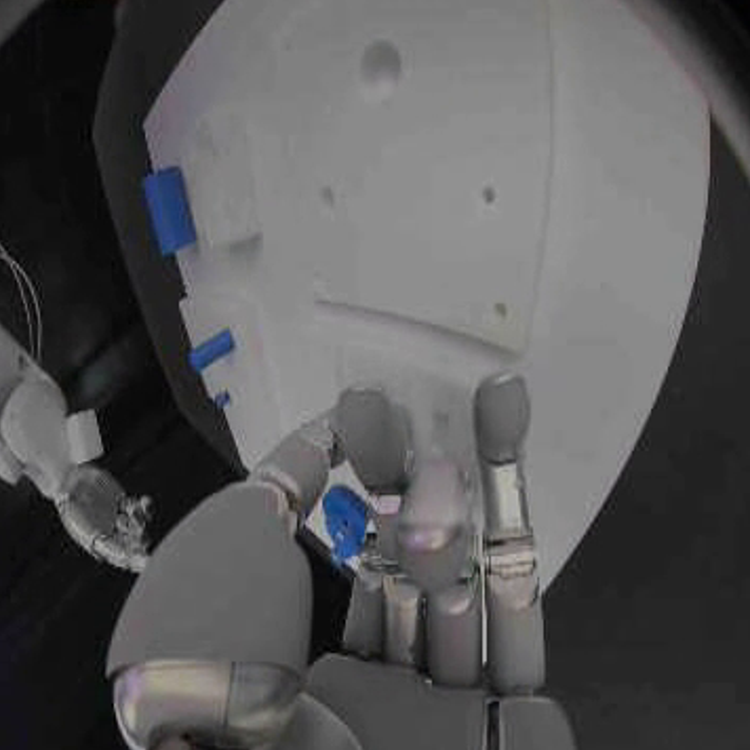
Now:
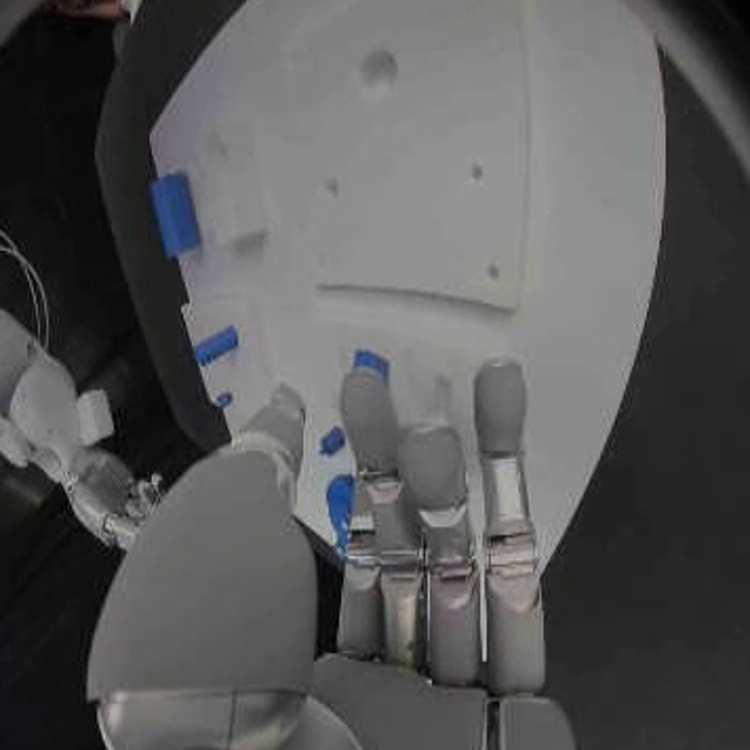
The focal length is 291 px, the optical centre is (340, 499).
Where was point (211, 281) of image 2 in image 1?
[208, 278]
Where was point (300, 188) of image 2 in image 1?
[296, 194]
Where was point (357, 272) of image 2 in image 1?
[355, 292]
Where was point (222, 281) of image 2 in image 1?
[218, 281]
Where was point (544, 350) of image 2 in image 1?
[551, 396]
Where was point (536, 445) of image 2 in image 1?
[535, 487]
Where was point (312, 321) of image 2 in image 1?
[309, 334]
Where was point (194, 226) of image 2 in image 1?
[190, 223]
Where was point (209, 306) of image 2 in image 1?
[206, 304]
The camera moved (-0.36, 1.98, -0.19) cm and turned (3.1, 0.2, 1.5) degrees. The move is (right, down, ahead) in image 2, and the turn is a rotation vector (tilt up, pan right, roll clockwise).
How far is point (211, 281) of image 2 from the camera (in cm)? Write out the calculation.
Same point in image 1: (208, 278)
Lens distortion: too large to triangulate
Estimated depth ≈ 23.0 cm
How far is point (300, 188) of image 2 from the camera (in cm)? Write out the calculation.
Same point in image 1: (296, 194)
Lens distortion: too large to triangulate
Estimated depth ≈ 12.2 cm
